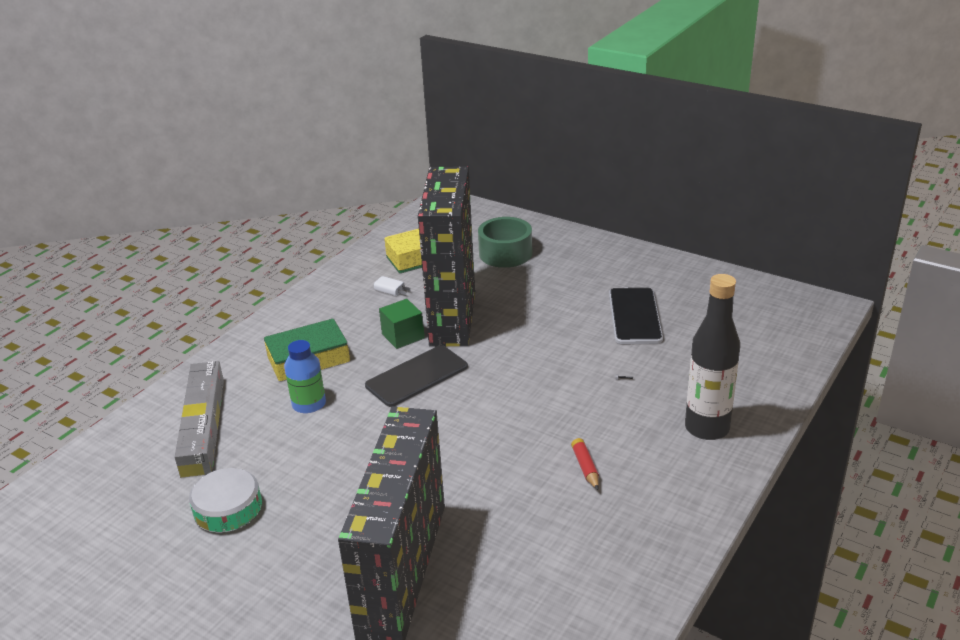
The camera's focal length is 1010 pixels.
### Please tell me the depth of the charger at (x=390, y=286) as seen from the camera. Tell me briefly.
Somewhere near 1.67 m.

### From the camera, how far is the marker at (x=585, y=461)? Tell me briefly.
Maybe 1.30 m.

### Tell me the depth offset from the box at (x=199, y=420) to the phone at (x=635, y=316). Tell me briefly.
Estimated 0.21 m.

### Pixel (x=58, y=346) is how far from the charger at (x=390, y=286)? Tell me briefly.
1.97 m or so.

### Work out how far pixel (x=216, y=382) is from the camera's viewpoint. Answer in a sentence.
It's 1.43 m away.

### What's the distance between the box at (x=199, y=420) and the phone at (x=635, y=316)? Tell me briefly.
0.67 m or so.

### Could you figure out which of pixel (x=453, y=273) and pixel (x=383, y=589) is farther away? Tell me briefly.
Pixel (x=453, y=273), I'd say.

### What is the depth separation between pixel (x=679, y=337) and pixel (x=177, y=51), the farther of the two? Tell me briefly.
Something like 1.95 m.

